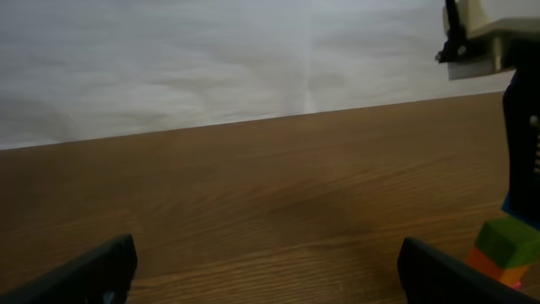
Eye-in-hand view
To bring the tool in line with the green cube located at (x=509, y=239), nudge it right.
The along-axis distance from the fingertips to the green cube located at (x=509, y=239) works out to 95 mm.
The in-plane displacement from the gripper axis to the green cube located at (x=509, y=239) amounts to 179 mm to the right and 75 mm down.
